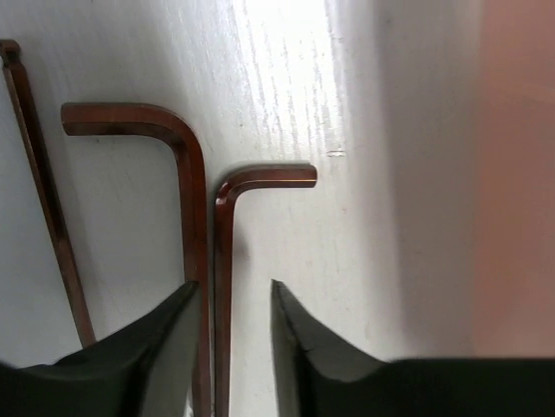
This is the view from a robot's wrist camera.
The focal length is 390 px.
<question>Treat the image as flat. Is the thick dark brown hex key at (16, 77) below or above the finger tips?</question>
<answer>above</answer>
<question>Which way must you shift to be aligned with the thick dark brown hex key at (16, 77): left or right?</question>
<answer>left</answer>
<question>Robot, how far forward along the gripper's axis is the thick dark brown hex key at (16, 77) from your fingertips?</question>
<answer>roughly 1.5in</answer>
